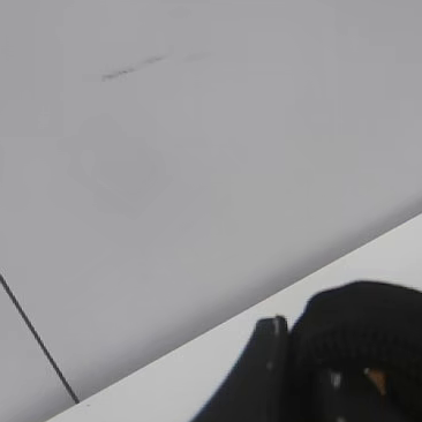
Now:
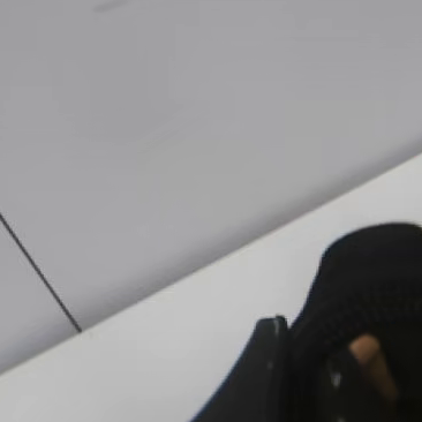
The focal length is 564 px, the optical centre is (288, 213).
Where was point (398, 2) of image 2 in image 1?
[390, 73]
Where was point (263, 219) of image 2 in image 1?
[263, 283]
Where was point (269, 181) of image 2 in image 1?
[268, 245]
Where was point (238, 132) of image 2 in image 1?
[237, 197]
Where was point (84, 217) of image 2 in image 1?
[85, 285]
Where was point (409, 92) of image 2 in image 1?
[404, 157]
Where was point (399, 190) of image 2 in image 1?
[397, 252]
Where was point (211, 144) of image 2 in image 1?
[211, 210]
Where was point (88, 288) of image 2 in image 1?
[87, 357]
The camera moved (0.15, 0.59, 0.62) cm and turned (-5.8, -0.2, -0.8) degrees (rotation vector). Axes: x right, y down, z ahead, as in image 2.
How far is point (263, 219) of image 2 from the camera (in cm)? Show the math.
In image 1: (263, 283)
Lens distortion: small
Without the rotation = (263, 283) rotated by (5.8, 0.2, 0.8) degrees = (265, 225)
Parallax in y = 225 − 219 = 6 px, too small to triangulate
Depth ≈ 53.3 cm
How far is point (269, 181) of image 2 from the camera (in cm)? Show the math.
In image 1: (268, 245)
Lens distortion: small
Without the rotation = (268, 245) rotated by (5.8, 0.2, 0.8) degrees = (270, 188)
Parallax in y = 188 − 181 = 7 px, too small to triangulate
Depth ≈ 51.6 cm
